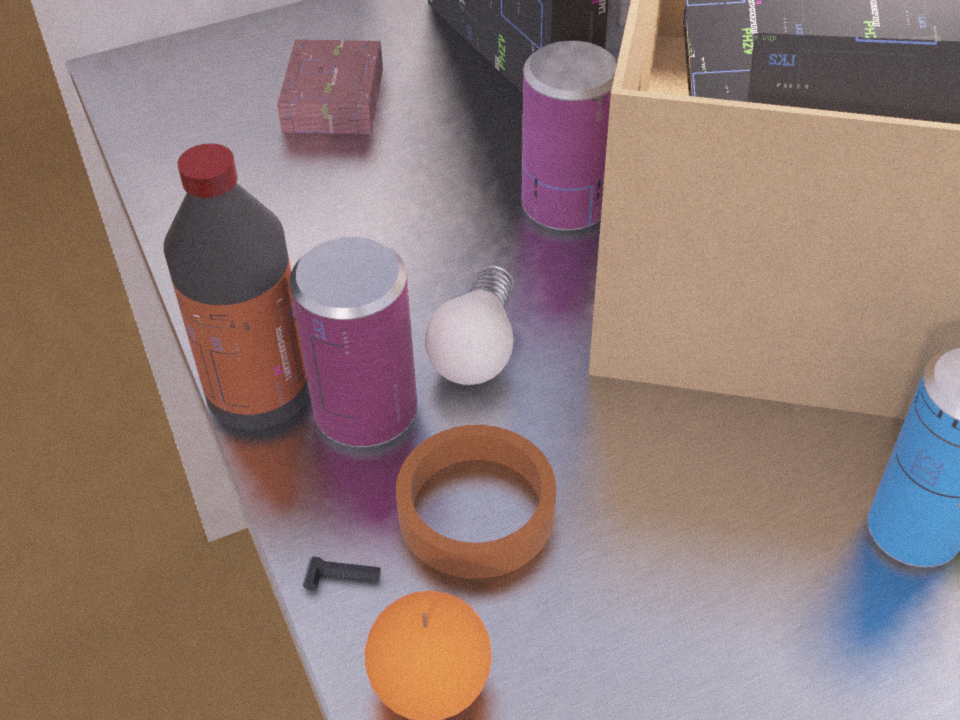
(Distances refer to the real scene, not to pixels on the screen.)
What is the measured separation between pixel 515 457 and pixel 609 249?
0.136 m

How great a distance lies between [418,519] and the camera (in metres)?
0.683

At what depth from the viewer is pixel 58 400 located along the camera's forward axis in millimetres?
1743

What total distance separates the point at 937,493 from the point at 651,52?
462 millimetres

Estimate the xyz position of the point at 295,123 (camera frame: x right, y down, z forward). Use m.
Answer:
(-0.146, -0.187, 0.954)

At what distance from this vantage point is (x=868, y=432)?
75.0 cm

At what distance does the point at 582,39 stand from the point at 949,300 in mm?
380

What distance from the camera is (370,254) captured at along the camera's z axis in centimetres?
68.7

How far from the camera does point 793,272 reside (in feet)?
2.253

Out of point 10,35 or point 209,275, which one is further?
point 10,35

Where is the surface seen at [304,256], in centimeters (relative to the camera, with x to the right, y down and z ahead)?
(-10.0, -5.9, 68.7)

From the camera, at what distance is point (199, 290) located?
67.0cm

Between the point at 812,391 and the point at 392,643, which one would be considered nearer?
the point at 392,643

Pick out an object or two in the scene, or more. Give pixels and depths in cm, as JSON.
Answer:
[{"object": "bottle", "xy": [235, 294], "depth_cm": 67.2}, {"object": "box", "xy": [331, 87], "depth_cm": 95.4}]

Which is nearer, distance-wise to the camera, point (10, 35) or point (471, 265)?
point (471, 265)

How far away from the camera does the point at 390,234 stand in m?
0.880

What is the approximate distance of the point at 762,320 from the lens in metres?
0.719

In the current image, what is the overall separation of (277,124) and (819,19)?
42.6cm
